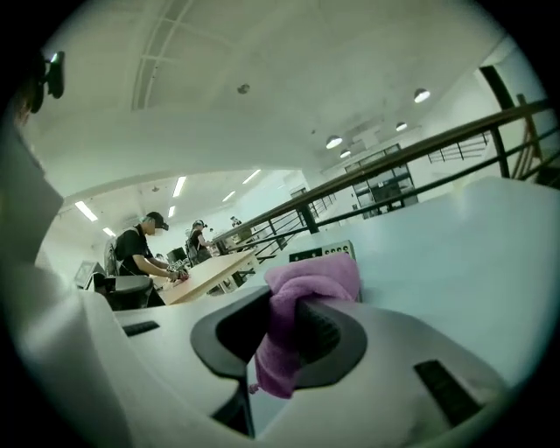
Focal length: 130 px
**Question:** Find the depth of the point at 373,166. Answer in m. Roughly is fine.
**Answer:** 0.6 m.

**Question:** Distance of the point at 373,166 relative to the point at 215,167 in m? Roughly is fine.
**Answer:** 2.3 m.

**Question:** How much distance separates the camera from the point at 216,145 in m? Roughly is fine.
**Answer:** 2.0 m.

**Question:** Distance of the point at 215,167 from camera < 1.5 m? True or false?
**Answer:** False.

